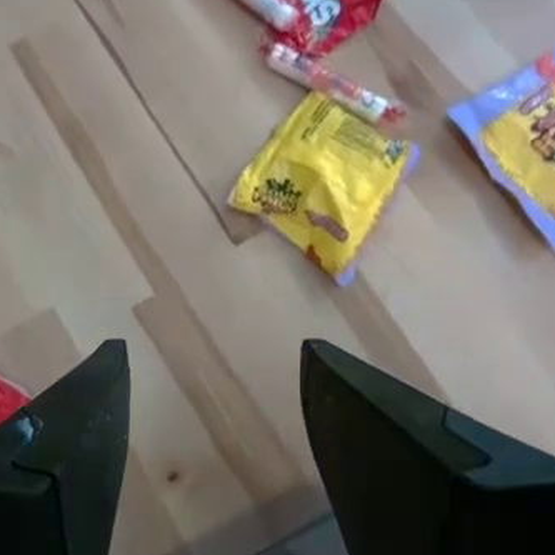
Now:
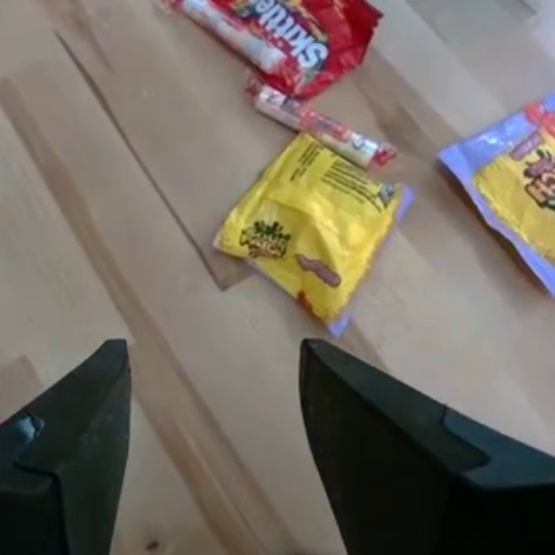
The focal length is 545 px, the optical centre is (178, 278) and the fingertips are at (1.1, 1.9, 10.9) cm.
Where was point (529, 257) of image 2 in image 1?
[531, 210]
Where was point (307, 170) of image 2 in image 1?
[318, 128]
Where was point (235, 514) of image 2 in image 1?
[248, 450]
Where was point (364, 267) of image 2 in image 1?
[371, 222]
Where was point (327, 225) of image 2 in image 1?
[336, 182]
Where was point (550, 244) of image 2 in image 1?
[553, 197]
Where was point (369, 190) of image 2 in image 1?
[377, 147]
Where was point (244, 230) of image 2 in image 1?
[256, 188]
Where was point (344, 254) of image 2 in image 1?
[352, 209]
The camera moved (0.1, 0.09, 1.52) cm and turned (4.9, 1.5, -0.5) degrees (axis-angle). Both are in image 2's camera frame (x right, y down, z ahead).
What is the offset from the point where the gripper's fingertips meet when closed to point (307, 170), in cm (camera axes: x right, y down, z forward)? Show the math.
Same point in image 1: (318, 128)
Lens distortion: small
With the camera's turn undone = (318, 128) rotated by (-4.9, -1.5, 0.5) degrees = (301, 179)
Disparity in y = 179 - 170 = 9 px, too small to triangulate
Depth by eye ≈ 24.5 cm
Right of the camera = (x - centre x) · depth / focal length = (307 - 178) · 24.5 / 545 = 5.8 cm
Down from the camera = (y - centre y) · depth / focal length = (170 - 278) · 24.5 / 545 = -4.9 cm
Offset = (right, down, depth) - fingertips = (5.8, -4.9, 24.5) - (1.1, 1.9, 10.9) = (4.7, -6.8, 13.6) cm
Would closing now pinch that exact spot? no
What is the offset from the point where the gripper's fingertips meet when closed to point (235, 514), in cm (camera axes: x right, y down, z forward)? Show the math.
Same point in image 1: (248, 450)
Lens distortion: small, but there's too little parallax to triangulate reliably
Depth by eye ≈ 21.5 cm
Right of the camera = (x - centre x) · depth / focal length = (235 - 178) · 21.5 / 545 = 2.2 cm
Down from the camera = (y - centre y) · depth / focal length = (514 - 278) · 21.5 / 545 = 9.3 cm
Offset = (right, down, depth) - fingertips = (2.2, 9.3, 21.5) - (1.1, 1.9, 10.9) = (1.1, 7.4, 10.6) cm
Would closing now pinch that exact spot? no
